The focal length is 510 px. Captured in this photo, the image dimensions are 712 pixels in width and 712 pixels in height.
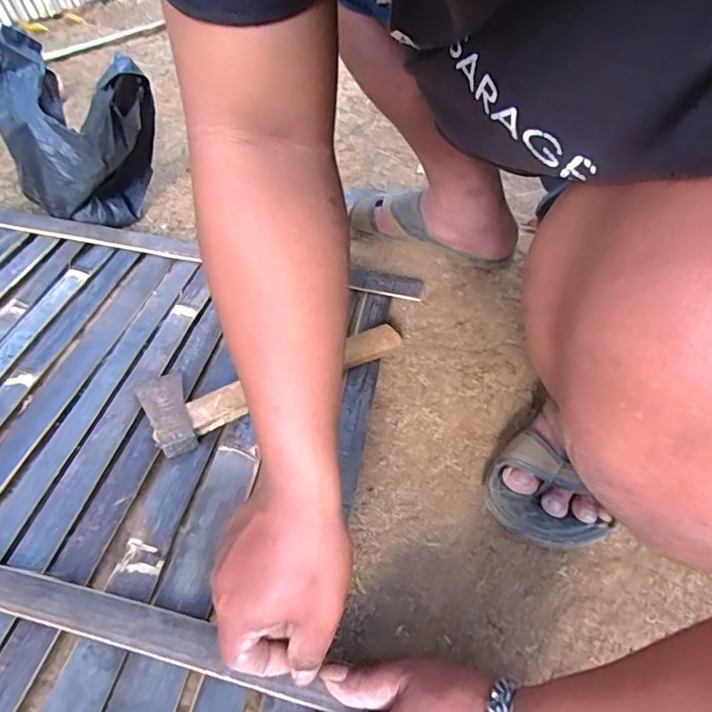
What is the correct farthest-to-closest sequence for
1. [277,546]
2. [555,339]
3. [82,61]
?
[82,61], [277,546], [555,339]

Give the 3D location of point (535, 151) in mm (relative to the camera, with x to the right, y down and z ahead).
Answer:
(80, -92, 227)

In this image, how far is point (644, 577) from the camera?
1.478 ft

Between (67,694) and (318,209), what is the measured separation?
1.200ft

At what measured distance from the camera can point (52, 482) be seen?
17.53 inches

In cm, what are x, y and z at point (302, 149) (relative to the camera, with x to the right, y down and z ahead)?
(-3.3, -12.4, 29.5)

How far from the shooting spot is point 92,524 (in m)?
0.42

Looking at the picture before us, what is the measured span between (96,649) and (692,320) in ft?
1.38

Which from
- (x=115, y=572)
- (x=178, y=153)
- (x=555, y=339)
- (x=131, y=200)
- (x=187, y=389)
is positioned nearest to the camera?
(x=555, y=339)

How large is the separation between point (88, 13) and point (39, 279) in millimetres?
1499

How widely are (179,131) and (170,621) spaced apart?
895 mm

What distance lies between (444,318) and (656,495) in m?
0.47

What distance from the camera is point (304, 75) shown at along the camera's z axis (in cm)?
26.0

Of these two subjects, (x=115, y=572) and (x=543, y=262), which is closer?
(x=543, y=262)

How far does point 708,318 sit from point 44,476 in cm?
49.2

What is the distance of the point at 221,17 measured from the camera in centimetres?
22.7

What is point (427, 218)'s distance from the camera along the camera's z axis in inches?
26.05

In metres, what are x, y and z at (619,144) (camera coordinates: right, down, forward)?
(0.094, -0.077, 0.184)

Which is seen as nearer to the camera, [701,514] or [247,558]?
[701,514]

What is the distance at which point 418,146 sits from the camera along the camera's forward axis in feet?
1.99

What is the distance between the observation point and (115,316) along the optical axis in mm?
584

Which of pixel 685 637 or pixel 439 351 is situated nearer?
pixel 685 637

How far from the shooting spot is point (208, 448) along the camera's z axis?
486 millimetres
